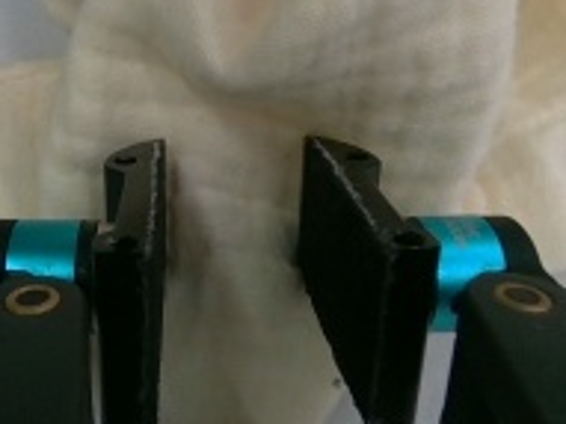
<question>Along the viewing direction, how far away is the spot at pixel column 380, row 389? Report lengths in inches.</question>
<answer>3.0</answer>
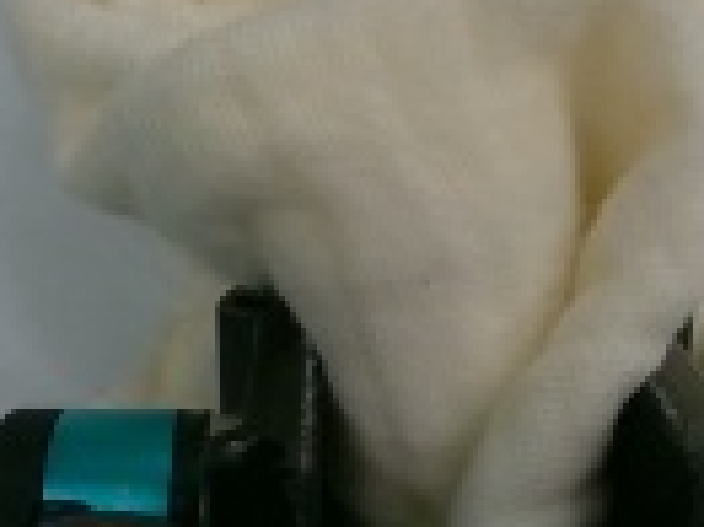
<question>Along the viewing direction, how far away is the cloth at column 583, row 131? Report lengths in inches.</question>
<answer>3.8</answer>
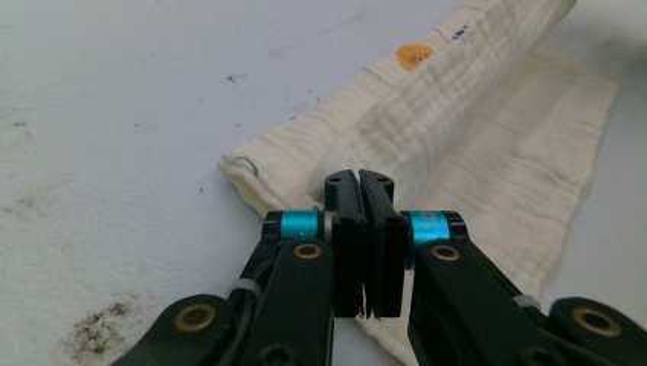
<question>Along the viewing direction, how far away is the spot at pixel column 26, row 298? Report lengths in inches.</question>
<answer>5.0</answer>
